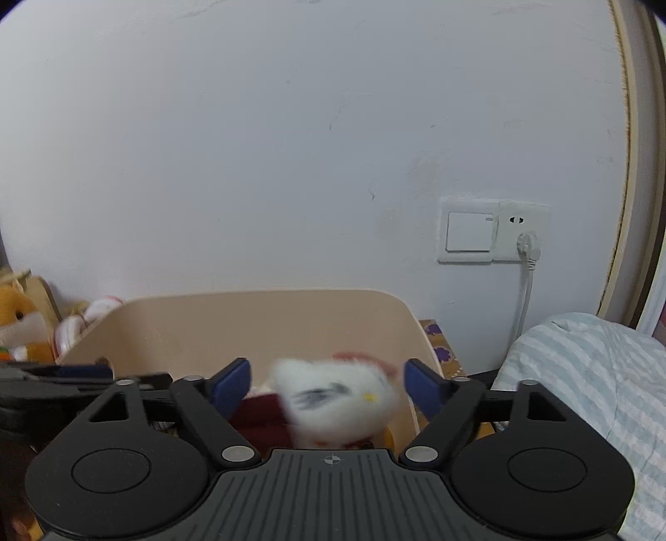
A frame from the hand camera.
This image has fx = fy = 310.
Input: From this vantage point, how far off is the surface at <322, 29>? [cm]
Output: 26 cm
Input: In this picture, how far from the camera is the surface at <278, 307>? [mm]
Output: 281 mm
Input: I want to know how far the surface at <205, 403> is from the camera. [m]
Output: 0.08 m
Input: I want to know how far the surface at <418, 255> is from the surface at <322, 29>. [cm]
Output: 31 cm
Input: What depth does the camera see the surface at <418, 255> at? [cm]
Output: 39 cm
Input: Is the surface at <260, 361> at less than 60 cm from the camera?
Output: yep
